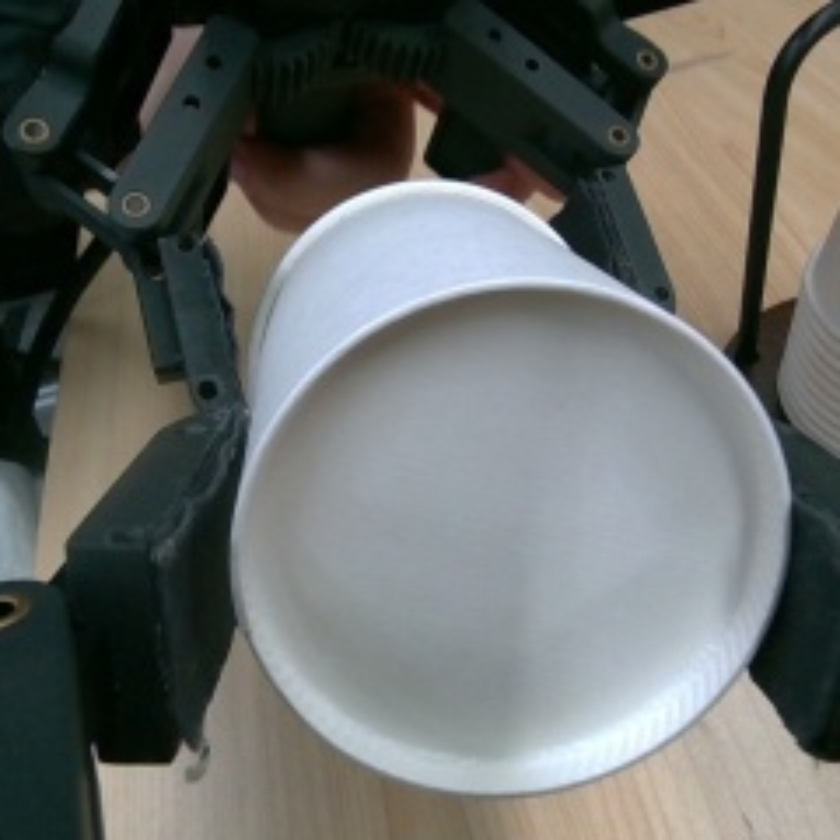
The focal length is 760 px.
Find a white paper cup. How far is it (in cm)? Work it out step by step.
Position in the image: (516, 509)
Edge pixels: (319, 733), (635, 296)
Apparent size = √((635 - 319)² + (733 - 296)²) = 539 px
Physical size ≈ 5.1 cm
Distance = focal length × physical size / apparent size = 760 × 5.1 / 539 = 7.2 cm
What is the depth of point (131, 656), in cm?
6.7
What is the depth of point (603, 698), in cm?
7.9
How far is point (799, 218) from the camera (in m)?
0.340
